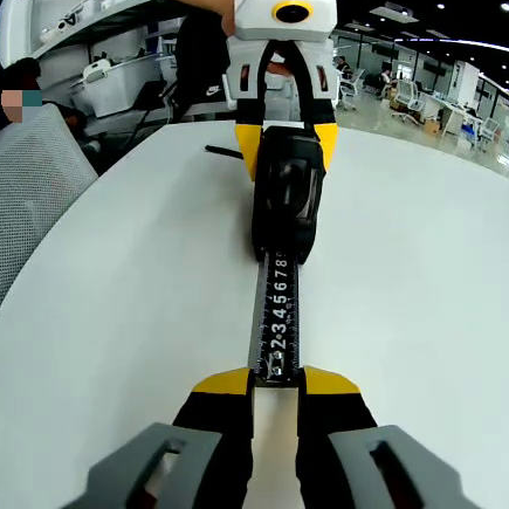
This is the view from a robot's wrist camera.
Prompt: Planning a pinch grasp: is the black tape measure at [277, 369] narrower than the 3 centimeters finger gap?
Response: yes

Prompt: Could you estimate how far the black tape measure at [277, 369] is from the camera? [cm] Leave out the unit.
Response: 11.3

